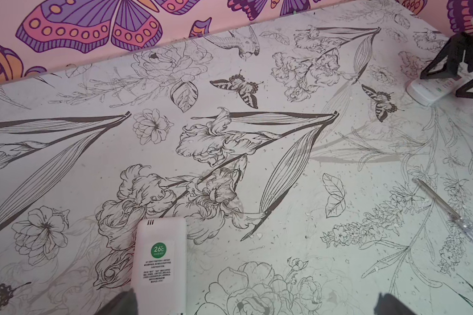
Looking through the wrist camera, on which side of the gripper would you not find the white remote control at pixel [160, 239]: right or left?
Right.
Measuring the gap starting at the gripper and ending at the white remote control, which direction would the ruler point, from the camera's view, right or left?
Left.
